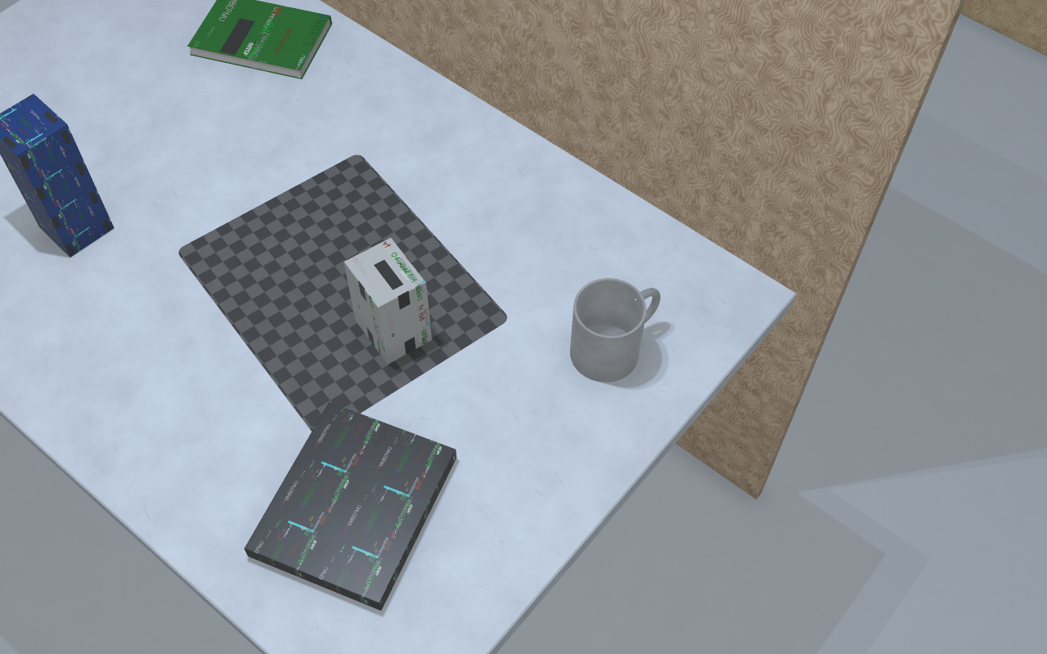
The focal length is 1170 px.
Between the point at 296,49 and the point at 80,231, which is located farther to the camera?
the point at 296,49

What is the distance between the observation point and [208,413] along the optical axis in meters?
1.369

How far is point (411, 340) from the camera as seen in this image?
1.400m

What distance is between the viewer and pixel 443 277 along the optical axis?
4.859 ft

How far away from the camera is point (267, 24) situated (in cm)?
171.0

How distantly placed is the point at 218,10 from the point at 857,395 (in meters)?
1.455

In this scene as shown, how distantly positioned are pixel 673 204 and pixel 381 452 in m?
0.713

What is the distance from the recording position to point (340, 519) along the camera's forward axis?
50.06 inches

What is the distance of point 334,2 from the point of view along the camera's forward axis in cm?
207.7

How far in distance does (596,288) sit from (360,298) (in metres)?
0.277

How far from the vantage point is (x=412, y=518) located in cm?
127.3

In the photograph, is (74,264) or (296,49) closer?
(74,264)

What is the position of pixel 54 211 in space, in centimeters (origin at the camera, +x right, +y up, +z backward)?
(-57.2, 14.1, -142.4)

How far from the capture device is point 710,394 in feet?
4.566

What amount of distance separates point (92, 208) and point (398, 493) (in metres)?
0.554

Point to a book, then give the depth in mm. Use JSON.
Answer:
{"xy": [261, 36], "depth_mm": 1695}

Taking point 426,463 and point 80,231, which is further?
point 80,231

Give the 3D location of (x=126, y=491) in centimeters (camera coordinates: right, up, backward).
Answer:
(-44.7, -18.5, -131.3)
